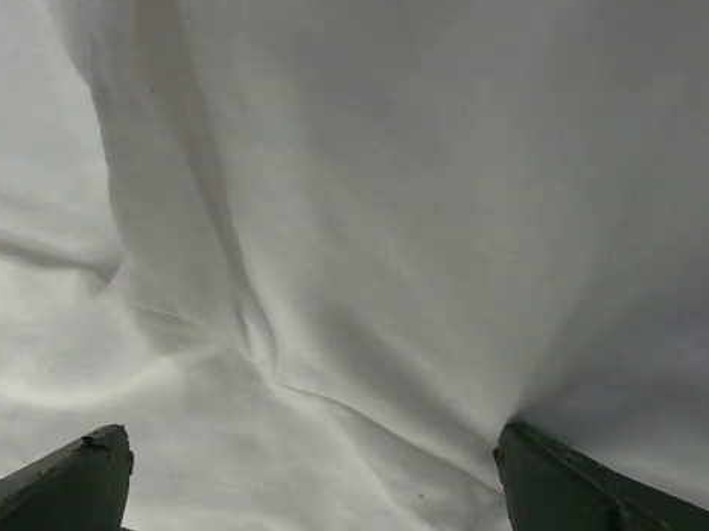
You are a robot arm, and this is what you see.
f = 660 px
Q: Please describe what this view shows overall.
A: Pale, whitish fabric fills nearly the whole view, with soft folds and shadows running across it. Two dark gripper fingers with worn-looking edges reach in from the bottom left and bottom right corners.
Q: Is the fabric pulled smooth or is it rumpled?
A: Rumpled, with folds
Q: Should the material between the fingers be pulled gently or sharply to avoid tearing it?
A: Gently
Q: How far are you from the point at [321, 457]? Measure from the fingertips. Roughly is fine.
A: 3 centimeters.
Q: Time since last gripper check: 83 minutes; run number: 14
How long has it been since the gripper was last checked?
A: It has been 83 minutes since the last gripper check.
